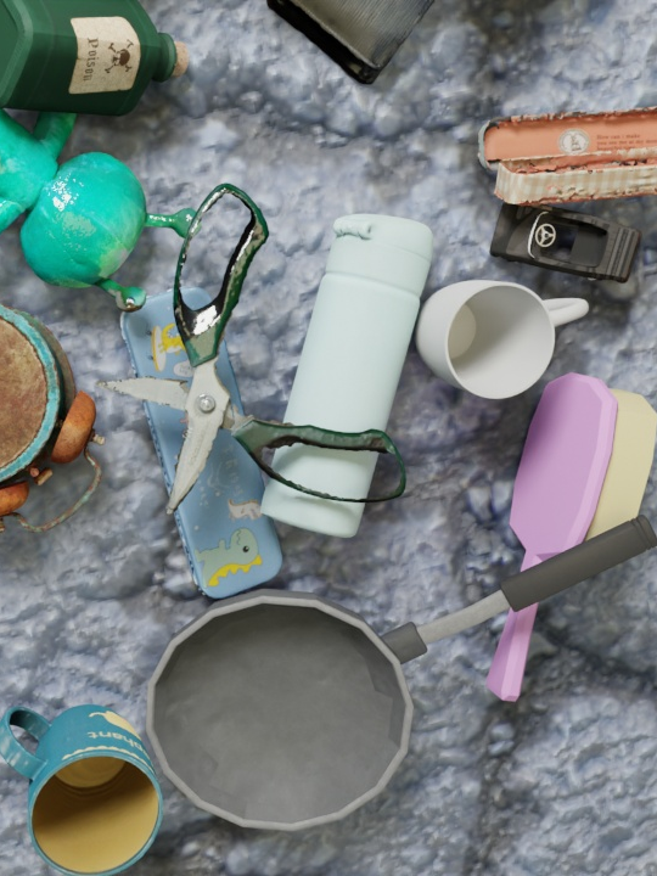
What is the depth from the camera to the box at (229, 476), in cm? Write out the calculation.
Opposite edges: (158, 293), (243, 592)
True span across the line of sight: about 20.5 cm
Apparent span = sqrt((243 - 158)^2 + (592 - 293)^2) = 311 px
Focal length: about 1120 px
Distance from the camera = focal length * true span / apparent span = 1120 * 20.5 / 311 = 73.8 cm
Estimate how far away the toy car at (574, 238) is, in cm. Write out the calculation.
Opposite edges: (495, 225), (638, 257)
True span across the line of sight: about 9.6 cm
Apparent span = sqrt((638 - 495)^2 + (257 - 225)^2) = 147 px
Distance from the camera = focal length * true span / apparent span = 1120 * 9.6 / 147 = 73.1 cm
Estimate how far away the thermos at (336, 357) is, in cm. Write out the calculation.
Opposite edges: (389, 216), (308, 530)
True span across the line of sight: about 20.9 cm
Apparent span = sqrt((389 - 308)^2 + (530 - 216)^2) = 324 px
Distance from the camera = focal length * true span / apparent span = 1120 * 20.9 / 324 = 72.2 cm
